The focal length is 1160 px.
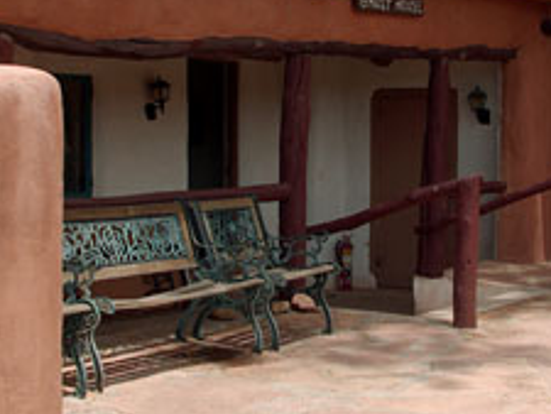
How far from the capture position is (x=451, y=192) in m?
7.88

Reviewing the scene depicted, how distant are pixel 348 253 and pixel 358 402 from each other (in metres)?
5.93

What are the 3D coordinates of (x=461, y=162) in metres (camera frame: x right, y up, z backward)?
(1.90, 0.45, -11.78)

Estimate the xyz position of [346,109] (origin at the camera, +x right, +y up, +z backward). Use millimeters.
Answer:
(741, 1022, -11998)

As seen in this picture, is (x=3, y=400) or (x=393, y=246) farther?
(x=393, y=246)

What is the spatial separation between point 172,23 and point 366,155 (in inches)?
195

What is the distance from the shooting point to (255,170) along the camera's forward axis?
10792mm

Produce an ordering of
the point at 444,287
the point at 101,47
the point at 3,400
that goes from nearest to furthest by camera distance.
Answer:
the point at 3,400 → the point at 101,47 → the point at 444,287

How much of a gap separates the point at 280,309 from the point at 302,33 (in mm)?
2028

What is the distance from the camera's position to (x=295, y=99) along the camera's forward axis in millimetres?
8665

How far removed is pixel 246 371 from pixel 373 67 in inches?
234

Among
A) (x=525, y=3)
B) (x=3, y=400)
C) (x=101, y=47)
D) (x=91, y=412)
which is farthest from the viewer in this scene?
(x=525, y=3)

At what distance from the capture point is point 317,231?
835 cm

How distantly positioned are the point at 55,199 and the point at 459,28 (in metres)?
7.02

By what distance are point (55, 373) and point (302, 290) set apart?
491cm

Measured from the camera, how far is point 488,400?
589 centimetres

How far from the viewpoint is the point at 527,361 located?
6.79m

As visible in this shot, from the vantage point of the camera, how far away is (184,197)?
7.45 m

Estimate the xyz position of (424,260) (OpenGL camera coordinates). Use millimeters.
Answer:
(1181, -423, -9140)

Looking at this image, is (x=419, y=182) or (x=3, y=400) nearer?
(x=3, y=400)

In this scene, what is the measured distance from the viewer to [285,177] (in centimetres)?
862

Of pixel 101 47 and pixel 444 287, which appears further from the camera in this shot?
pixel 444 287

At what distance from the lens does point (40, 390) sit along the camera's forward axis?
3647 mm
